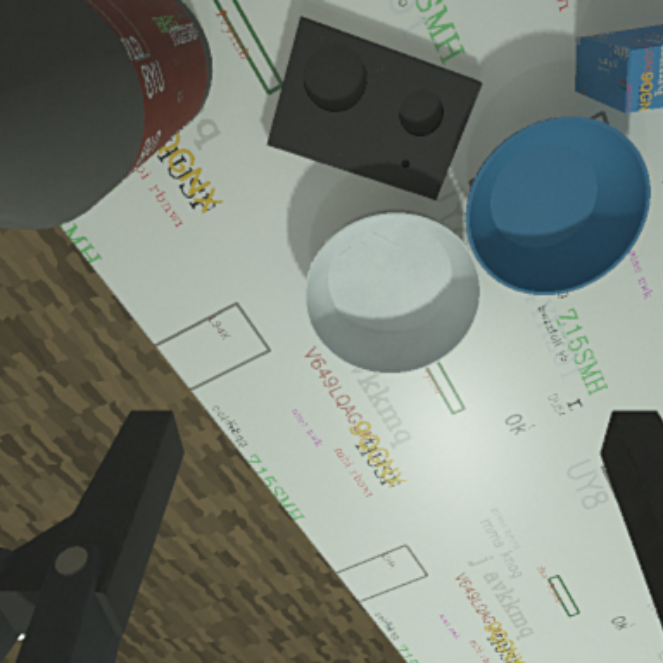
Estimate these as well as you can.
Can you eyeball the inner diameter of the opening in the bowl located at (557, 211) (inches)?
3.3 inches
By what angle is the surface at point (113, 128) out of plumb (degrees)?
29°
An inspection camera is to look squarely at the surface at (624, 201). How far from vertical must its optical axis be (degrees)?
56°
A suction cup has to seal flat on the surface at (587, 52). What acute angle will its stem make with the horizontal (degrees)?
0°
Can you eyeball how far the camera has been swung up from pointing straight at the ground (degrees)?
28°
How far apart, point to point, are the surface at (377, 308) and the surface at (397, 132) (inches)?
3.8 inches
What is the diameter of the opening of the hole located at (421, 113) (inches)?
0.8 inches
